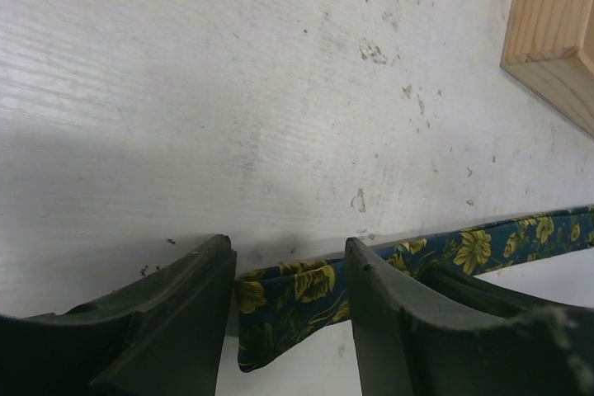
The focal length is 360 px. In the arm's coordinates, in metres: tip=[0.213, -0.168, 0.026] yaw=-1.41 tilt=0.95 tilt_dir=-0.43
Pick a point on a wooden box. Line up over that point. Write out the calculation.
Wooden box: pixel (576, 54)
Going straight down, the gripper lands at: (262, 234)
Offset right in the picture: about 0.207 m
Offset up in the picture: about 0.103 m
Picture right, in the arm's axes = (cos(yaw), sin(yaw)) = (cos(-1.41), sin(-1.41)) = (0.160, -0.987)
Picture up, in the arm's axes = (-sin(yaw), cos(yaw)) = (0.987, 0.160)
Move = offset right * picture right + offset up * picture up = 0.207 * (0.160, -0.987) + 0.103 * (0.987, 0.160) = (0.135, -0.188) m
New position = tip + move = (0.213, -0.168) + (0.135, -0.188) = (0.348, -0.356) m
Distance to move = sqrt(0.135^2 + (-0.188)^2) = 0.231 m
Lined up already (within 0.02 m)? 0.231 >= 0.02, so no
